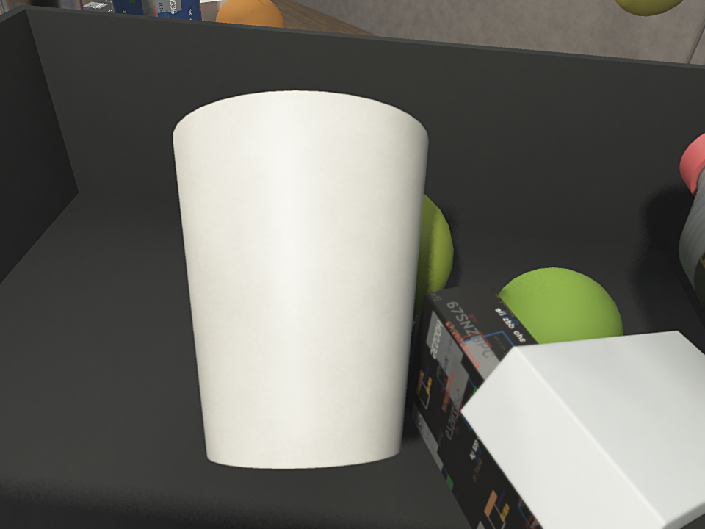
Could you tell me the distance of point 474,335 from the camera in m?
0.20

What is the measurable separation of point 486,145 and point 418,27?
10.559 feet

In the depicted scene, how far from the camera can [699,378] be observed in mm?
171

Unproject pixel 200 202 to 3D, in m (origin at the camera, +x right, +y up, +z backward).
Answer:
(-0.046, 0.019, -0.174)

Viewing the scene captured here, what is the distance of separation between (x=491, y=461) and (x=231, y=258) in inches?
4.41

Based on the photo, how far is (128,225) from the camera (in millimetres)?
359

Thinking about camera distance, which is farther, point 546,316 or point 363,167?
point 546,316

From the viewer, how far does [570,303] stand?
0.787 ft

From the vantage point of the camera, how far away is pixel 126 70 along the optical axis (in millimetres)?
326

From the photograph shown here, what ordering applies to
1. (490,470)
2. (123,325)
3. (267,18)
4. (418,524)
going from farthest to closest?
(267,18) → (123,325) → (418,524) → (490,470)

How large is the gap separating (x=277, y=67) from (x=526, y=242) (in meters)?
0.19

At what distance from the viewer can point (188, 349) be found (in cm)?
28.3

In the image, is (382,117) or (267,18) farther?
(267,18)

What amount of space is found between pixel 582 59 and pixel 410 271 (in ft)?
0.62

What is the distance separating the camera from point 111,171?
1.217 feet

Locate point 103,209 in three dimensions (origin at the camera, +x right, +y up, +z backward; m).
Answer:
(-0.162, 0.036, -0.371)

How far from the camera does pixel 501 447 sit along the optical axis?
0.14 meters
